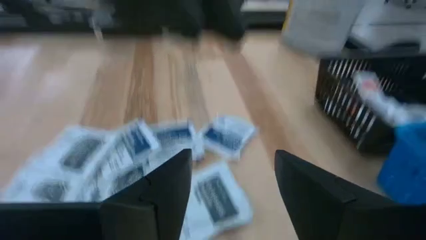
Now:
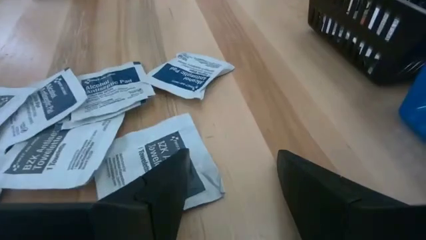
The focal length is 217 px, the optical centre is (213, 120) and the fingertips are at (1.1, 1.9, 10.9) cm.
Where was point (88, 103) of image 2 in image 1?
[158, 150]
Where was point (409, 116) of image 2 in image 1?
[384, 183]
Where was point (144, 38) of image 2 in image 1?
[191, 98]
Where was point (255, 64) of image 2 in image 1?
[275, 130]
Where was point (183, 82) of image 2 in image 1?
[224, 141]
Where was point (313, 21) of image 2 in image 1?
[319, 97]
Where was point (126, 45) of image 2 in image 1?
[179, 103]
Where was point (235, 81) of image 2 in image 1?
[262, 143]
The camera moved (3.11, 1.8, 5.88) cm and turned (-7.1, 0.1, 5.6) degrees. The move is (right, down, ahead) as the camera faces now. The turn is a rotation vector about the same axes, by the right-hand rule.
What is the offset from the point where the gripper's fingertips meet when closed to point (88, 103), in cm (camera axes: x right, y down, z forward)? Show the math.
Same point in image 1: (158, 150)
Lens distortion: small
Corrected for the turn = (158, 150) rotated by (7.1, -0.1, -5.6) degrees = (160, 128)
Disparity in x = 160 - 88 = 72 px
Pixels from centre = 160 - 213 = -53 px
Depth = (focal length · move right - pixels from centre · move ahead) / disparity = (217 · 3.11 - (-53) · 5.88) / 72 = (674.87 - (-311.64)) / 72 = 986.51 / 72 = 13.7 cm
Right of the camera = (x - centre x) · depth / focal length = (88 - 213) · 13.7 / 217 = -7.9 cm
Down from the camera = (y - centre y) · depth / focal length = (103 - 120) · 13.7 / 217 = -1.1 cm
Offset = (right, down, depth) - fingertips = (-7.9, -1.1, 13.7) - (1.1, 1.9, 10.9) = (-9.0, -3.0, 2.8) cm
Would closing now pinch that exact spot? no
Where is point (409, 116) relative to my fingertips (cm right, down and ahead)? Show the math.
Same point in image 1: (384, 183)
Lens distortion: small
Corrected for the turn = (384, 183) rotated by (7.1, -0.1, -5.6) degrees = (383, 138)
Disparity in x = 383 - 409 = -26 px
Pixels from centre = 383 - 213 = 170 px
Depth = (focal length · move right - pixels from centre · move ahead) / disparity = (217 · 3.11 - 170 · 5.88) / (-26) = (674.87 - 999.6) / (-26) = -324.73 / (-26) = 12.5 cm
Right of the camera ≈ 11.5 cm
Down from the camera ≈ -0.3 cm
Offset = (right, down, depth) - fingertips = (11.5, -0.3, 12.5) - (1.1, 1.9, 10.9) = (10.4, -2.2, 1.6) cm
Would closing now pinch that exact spot? no
